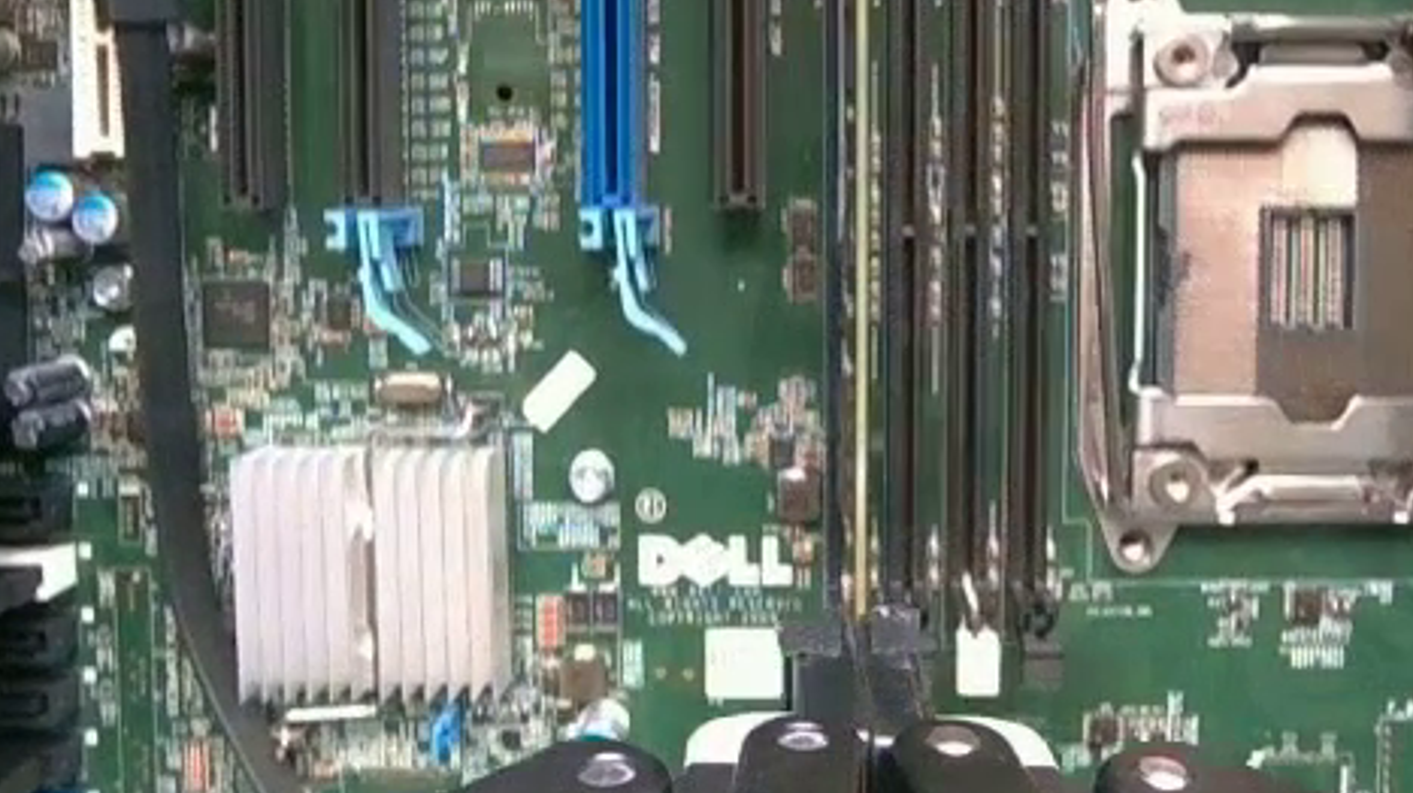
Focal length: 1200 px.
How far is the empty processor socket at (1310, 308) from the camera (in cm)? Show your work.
Actual size: about 8.3 cm
Opposite edges: (1308, 520), (1313, 21)
Size in pixels = sqrt((1313 - 1308)^2 + (520 - 21)^2) = 499 px
Distance = focal length * actual size / size in pixels = 1200 * 8.3 / 499 = 20.0 cm
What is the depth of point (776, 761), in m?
0.106
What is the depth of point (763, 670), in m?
0.205
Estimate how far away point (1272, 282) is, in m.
0.197
